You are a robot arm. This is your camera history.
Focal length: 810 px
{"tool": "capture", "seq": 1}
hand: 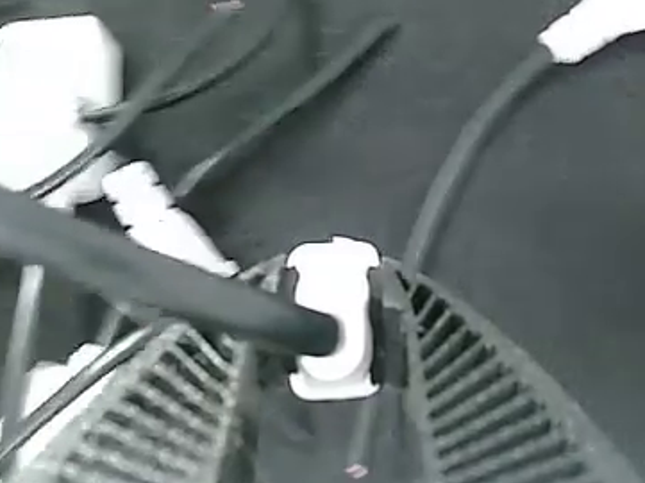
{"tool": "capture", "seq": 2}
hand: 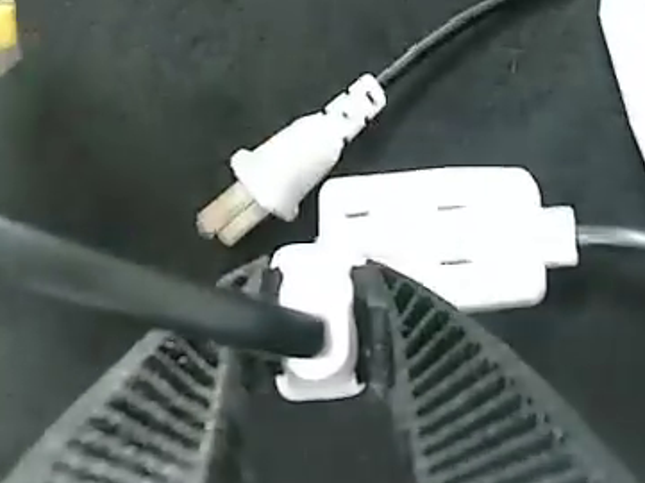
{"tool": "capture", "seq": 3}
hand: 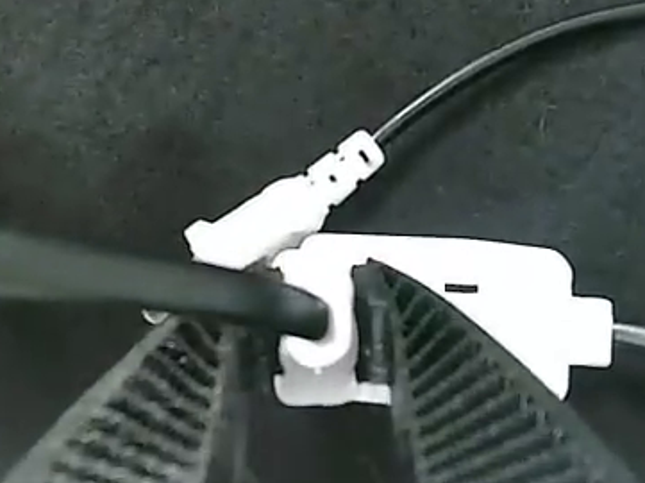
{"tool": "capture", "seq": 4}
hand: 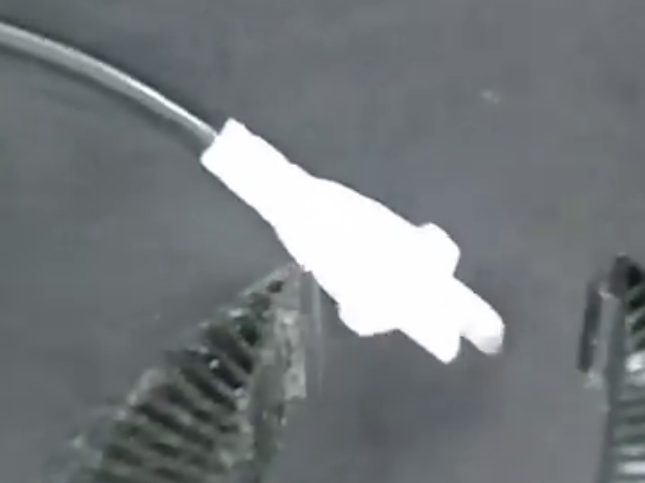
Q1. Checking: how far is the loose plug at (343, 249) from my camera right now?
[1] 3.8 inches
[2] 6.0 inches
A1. [2] 6.0 inches

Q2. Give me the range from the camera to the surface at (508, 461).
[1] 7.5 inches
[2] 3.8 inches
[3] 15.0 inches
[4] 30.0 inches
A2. [1] 7.5 inches

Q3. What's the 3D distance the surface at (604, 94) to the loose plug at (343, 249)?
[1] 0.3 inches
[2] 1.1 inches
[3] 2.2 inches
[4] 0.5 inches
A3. [3] 2.2 inches

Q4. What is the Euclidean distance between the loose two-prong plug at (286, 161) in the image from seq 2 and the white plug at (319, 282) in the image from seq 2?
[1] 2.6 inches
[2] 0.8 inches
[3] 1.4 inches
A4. [1] 2.6 inches

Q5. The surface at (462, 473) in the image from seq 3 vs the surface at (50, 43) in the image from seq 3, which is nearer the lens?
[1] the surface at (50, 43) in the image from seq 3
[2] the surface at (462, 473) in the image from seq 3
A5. [2] the surface at (462, 473) in the image from seq 3

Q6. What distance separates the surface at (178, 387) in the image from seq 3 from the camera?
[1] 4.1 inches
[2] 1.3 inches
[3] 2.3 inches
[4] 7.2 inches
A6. [1] 4.1 inches

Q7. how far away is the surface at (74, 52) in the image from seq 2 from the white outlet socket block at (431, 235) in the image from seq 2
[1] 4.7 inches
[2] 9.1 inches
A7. [1] 4.7 inches

